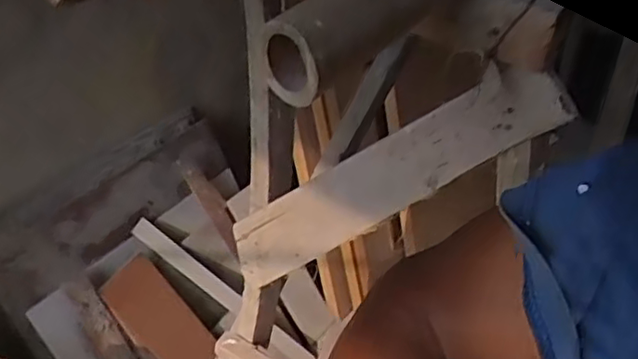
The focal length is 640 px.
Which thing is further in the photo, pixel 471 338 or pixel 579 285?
pixel 471 338

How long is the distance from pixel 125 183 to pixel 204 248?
0.869 feet

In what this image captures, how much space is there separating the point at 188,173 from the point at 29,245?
434 millimetres

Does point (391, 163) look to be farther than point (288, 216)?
No

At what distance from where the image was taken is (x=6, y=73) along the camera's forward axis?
3.842 ft

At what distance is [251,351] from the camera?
1.203 metres

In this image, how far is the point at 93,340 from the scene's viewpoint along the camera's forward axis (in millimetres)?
1470

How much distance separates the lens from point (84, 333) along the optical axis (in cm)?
146.0

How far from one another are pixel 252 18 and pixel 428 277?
1.697 feet

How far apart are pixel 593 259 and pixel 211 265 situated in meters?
1.491

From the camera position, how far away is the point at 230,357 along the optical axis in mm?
1195

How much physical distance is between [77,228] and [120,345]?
0.980 feet

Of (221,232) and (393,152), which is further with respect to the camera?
(221,232)

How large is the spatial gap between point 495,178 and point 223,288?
3.641ft

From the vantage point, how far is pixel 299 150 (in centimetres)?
159.1

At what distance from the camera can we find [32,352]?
4.826ft

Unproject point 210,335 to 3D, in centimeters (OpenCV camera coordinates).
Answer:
(-27.4, 39.4, 162.8)

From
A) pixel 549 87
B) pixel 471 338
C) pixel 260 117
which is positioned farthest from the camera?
pixel 260 117

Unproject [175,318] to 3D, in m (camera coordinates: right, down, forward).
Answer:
(-0.361, 0.349, 1.617)

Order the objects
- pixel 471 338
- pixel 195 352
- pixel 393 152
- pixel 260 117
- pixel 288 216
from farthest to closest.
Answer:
pixel 195 352 > pixel 288 216 > pixel 260 117 > pixel 393 152 > pixel 471 338

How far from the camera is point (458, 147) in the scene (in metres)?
0.704

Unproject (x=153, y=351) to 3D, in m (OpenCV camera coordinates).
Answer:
(-0.399, 0.415, 1.555)

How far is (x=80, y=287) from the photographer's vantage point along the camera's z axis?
1420 mm
